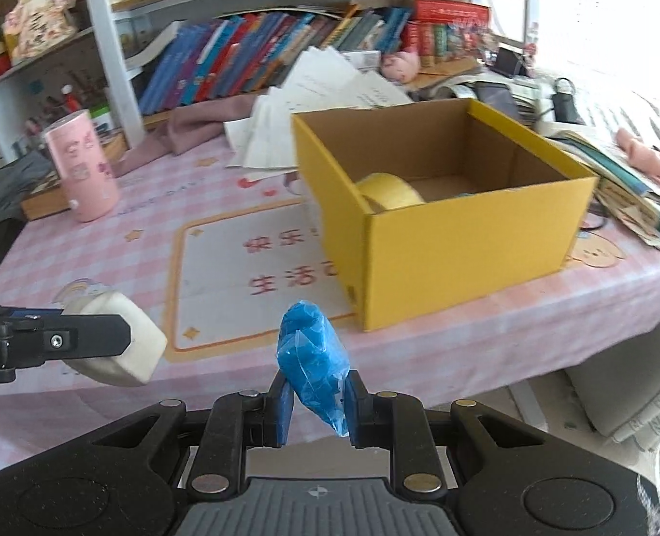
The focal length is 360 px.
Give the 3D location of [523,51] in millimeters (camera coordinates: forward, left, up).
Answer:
(684, -484, 546)

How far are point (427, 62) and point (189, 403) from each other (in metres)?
0.85

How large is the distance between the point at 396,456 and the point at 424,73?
2.784 ft

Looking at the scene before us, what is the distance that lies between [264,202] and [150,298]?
0.629 ft

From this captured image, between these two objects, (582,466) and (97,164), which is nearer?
(582,466)

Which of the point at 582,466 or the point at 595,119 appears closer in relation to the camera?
the point at 582,466

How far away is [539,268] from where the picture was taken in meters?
0.32

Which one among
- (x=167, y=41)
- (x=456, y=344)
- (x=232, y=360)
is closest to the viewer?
(x=232, y=360)

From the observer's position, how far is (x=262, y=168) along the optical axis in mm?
522

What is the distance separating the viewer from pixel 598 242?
1.232 ft

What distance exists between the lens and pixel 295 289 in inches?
13.39

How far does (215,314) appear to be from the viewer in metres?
0.32

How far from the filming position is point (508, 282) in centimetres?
31.8

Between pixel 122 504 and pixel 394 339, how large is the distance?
266mm

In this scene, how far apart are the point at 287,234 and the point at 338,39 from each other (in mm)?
570

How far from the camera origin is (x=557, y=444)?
59 mm

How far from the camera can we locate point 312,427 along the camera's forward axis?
0.34 metres

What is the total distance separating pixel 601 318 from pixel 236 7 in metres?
1.01

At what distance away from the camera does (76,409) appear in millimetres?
276

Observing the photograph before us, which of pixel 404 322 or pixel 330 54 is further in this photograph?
pixel 330 54

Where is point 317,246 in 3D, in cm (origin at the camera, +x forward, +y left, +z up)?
(38.5, 1.3, 2.3)

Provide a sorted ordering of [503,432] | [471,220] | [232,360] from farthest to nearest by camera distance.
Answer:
[232,360] > [471,220] > [503,432]

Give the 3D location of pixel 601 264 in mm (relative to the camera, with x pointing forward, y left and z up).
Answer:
(346, -328, 11)
